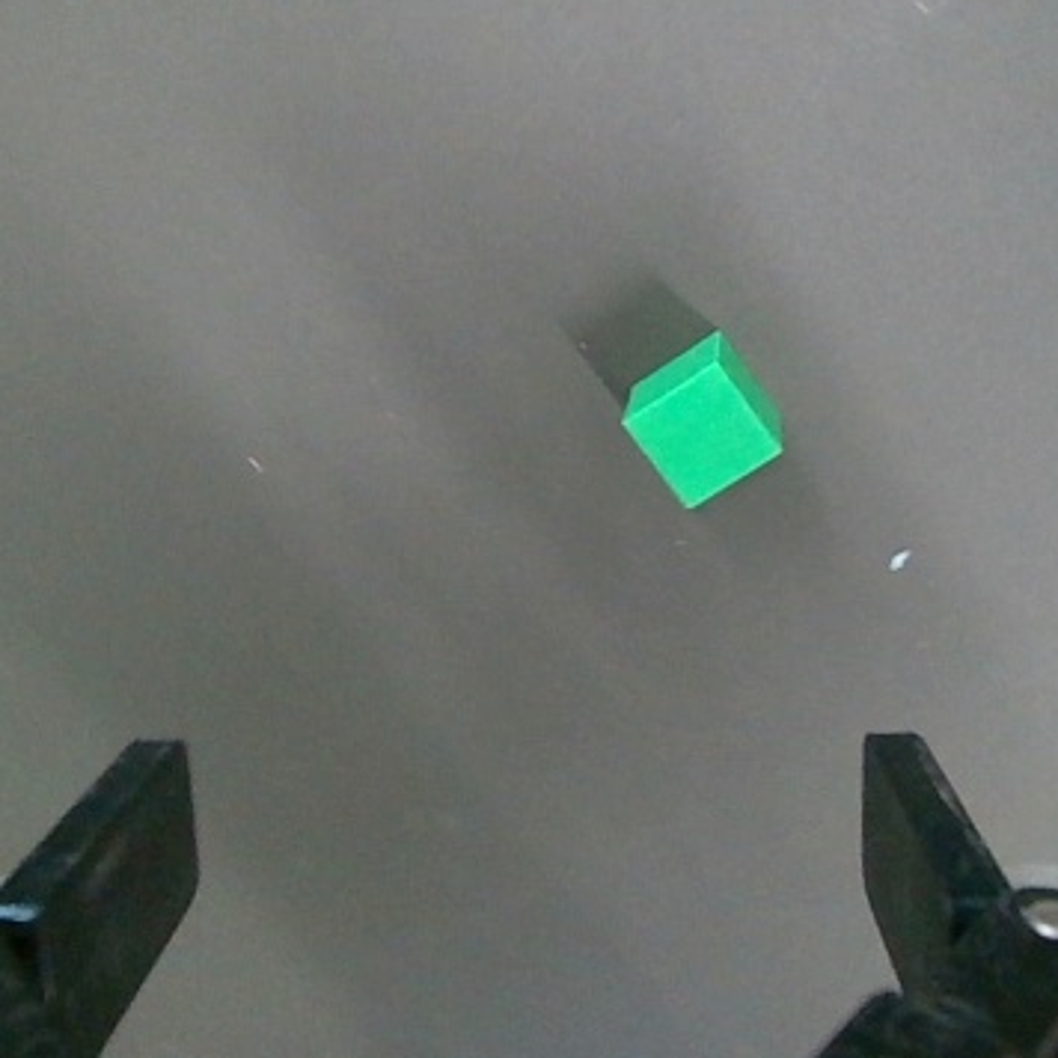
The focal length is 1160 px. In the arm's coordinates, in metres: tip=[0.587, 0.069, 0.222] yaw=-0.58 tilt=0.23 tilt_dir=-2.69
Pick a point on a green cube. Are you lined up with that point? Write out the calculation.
Green cube: pixel (702, 417)
Going straight down, the gripper lands at: (648, 388)
Error right in the picture: about 0.017 m
Error up in the picture: about -0.007 m
Picture right, in the arm's axes = (cos(yaw), sin(yaw)) = (cos(-0.58), sin(-0.58)) = (0.836, -0.548)
Picture up, in the arm's axes = (-sin(yaw), cos(yaw)) = (0.548, 0.836)
Move = error right * picture right + error up * picture up = 0.017 * (0.836, -0.548) + (-0.007) * (0.548, 0.836) = (0.010, -0.015) m
New position = tip + move = (0.587, 0.069) + (0.010, -0.015) = (0.597, 0.054) m
Distance to move = sqrt(0.010^2 + (-0.015)^2) = 0.018 m
Lined up (within 0.02 m)? 0.018 < 0.02, so yes
